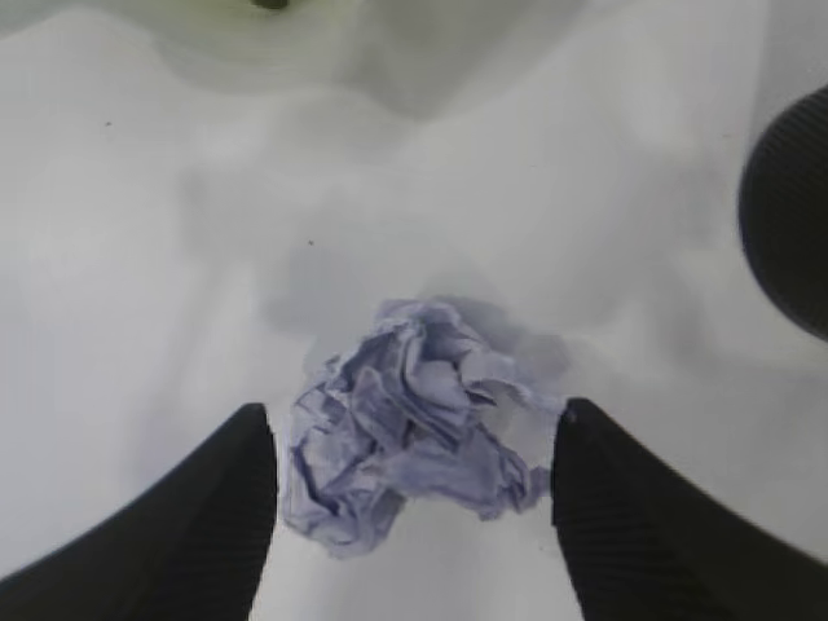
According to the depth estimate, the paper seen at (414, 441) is fourteen centimetres from the camera.
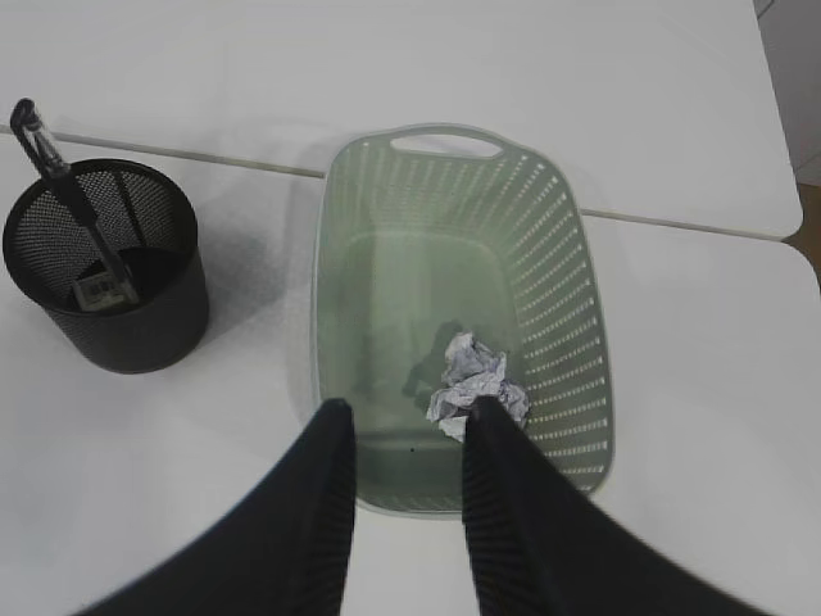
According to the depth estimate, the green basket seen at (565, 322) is thirty-eight centimetres from the camera.
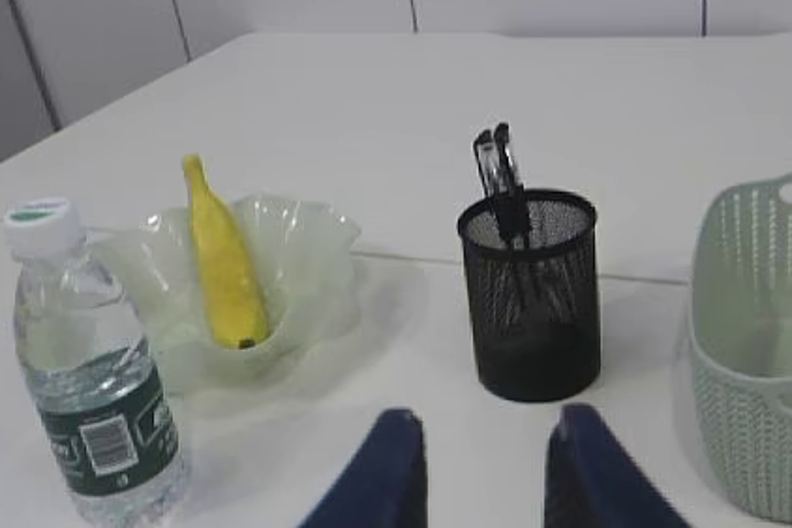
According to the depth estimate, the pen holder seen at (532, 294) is fifty-two centimetres from the camera.
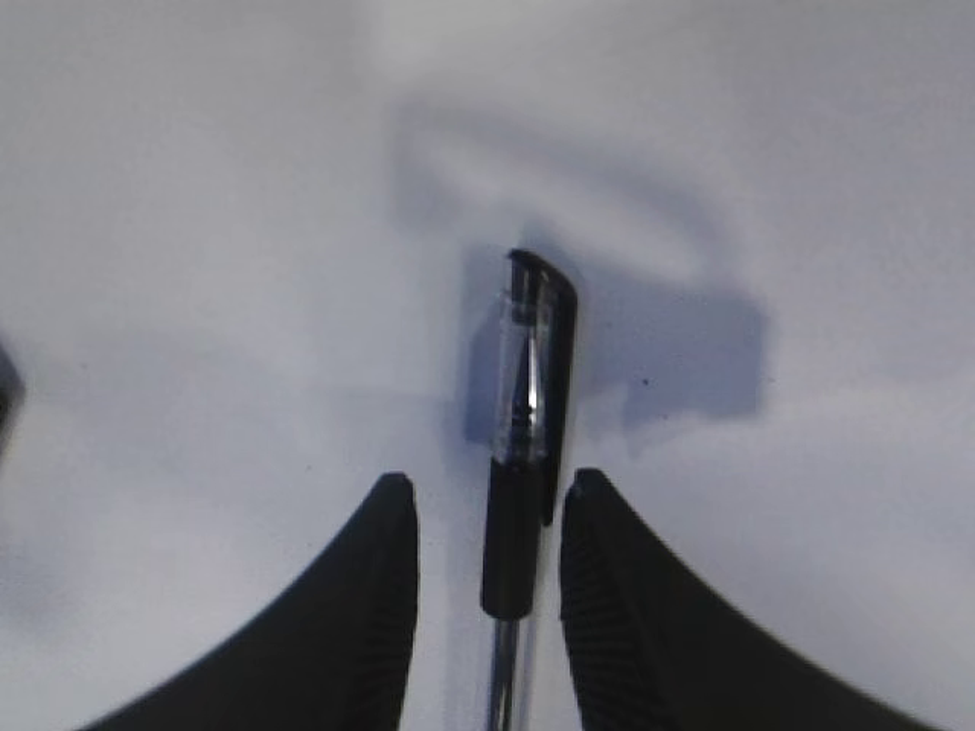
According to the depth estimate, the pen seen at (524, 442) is thirteen centimetres from the camera.
